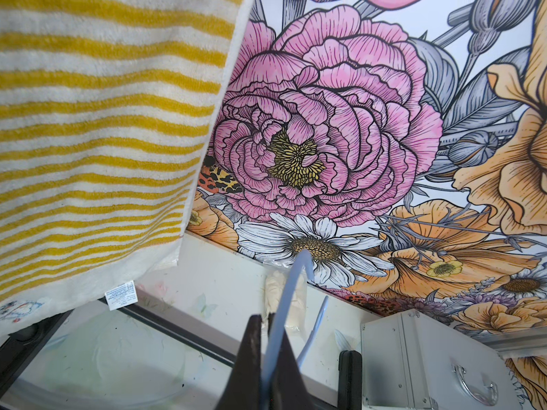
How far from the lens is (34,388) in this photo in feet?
1.047

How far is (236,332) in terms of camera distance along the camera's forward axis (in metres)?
0.473

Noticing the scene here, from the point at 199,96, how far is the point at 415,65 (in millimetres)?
236

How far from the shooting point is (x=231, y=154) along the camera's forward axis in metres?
0.374

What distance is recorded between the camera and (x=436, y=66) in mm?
245

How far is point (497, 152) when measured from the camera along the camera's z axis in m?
0.297

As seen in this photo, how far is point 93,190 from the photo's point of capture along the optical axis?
164 mm

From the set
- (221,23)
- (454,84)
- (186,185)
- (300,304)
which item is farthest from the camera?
(300,304)

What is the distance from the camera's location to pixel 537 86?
243mm

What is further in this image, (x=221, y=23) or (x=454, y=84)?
(x=454, y=84)

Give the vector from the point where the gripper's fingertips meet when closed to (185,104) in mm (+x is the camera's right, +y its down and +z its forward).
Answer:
(-56, -110, 52)

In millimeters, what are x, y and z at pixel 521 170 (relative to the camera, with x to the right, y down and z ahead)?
(322, -43, 307)

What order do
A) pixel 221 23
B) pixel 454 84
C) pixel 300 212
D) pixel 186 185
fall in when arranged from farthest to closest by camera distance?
pixel 300 212 > pixel 454 84 > pixel 186 185 > pixel 221 23

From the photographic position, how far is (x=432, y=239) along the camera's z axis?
16.70 inches

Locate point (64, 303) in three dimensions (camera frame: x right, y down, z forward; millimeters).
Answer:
(-240, 105, 259)

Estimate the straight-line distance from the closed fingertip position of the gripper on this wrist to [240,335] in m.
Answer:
0.432

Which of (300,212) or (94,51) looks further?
(300,212)

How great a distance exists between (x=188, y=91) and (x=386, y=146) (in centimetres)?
27.1

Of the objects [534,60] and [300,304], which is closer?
[534,60]

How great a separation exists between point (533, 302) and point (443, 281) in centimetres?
18.1

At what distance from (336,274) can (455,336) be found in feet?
0.862

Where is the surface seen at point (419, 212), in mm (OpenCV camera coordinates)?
(240, 11, 387)

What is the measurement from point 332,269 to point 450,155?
0.333 meters

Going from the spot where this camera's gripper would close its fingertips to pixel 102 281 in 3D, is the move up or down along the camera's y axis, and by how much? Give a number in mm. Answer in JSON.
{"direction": "down", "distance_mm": 36}

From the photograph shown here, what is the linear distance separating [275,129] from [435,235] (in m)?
0.334

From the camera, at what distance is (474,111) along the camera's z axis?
0.269 metres

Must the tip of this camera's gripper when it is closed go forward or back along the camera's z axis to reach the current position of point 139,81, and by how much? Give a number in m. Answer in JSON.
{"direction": "forward", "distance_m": 0.030}
